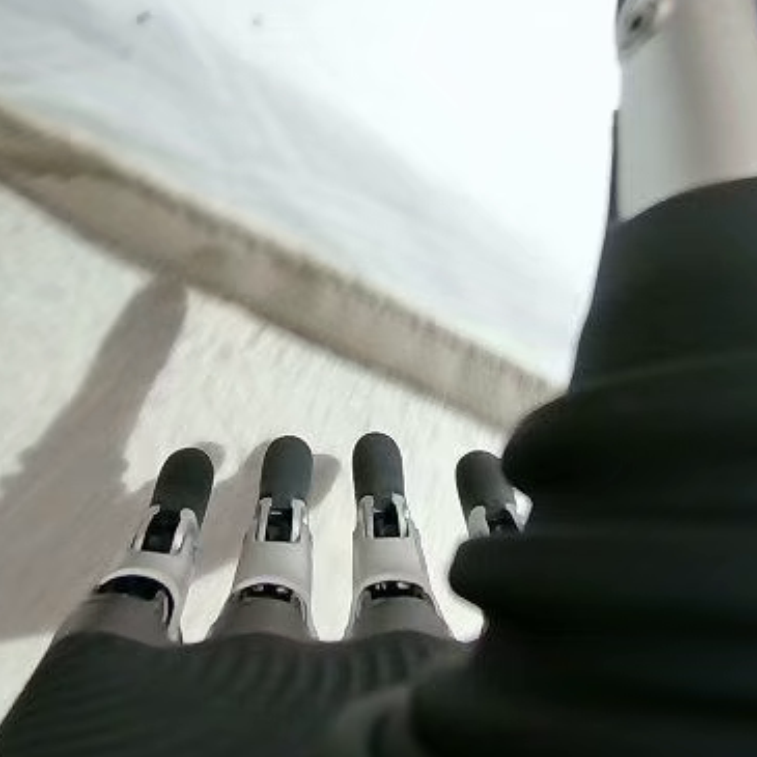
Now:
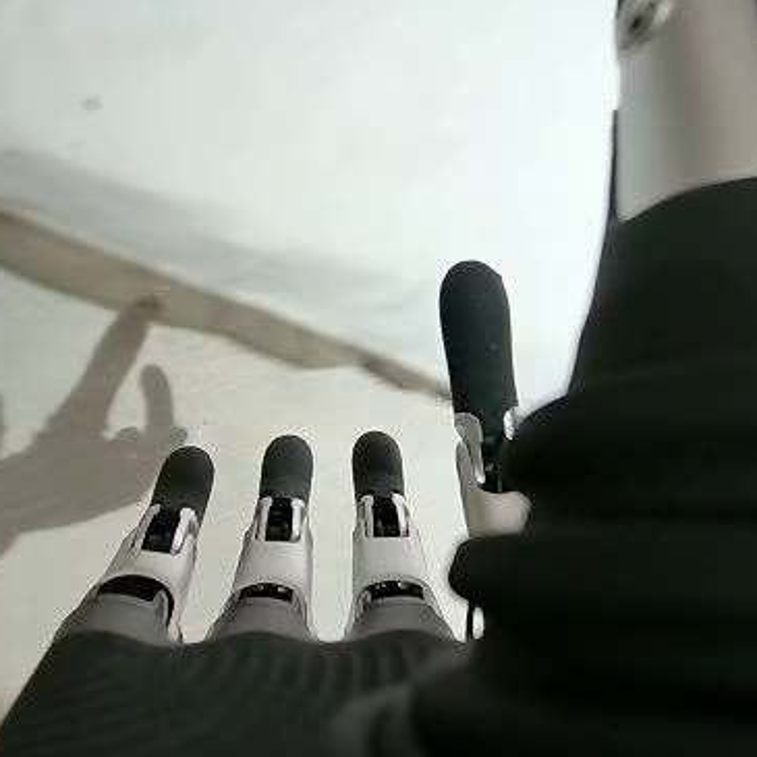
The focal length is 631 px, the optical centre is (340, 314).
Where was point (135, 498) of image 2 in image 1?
hidden
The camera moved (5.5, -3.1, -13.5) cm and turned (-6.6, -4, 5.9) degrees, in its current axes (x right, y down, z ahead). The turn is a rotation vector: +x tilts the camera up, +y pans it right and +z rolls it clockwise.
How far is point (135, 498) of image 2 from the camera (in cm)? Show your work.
In image 1: hidden, so can't triangulate
Depth by eye: about 33.6 cm
